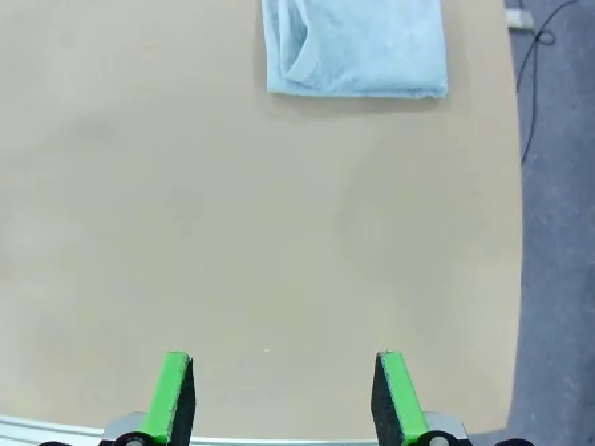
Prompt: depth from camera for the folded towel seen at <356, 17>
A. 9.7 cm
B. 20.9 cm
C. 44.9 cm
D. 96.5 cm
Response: C.

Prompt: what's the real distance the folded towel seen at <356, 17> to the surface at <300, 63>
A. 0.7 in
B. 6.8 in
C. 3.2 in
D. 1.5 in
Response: C.

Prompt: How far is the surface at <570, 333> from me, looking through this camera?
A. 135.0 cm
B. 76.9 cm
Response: A.

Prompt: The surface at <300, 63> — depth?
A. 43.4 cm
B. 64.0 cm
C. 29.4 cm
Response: A.

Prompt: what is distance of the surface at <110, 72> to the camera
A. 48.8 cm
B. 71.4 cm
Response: A.

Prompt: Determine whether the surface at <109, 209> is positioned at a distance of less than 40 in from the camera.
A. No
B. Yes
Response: B.

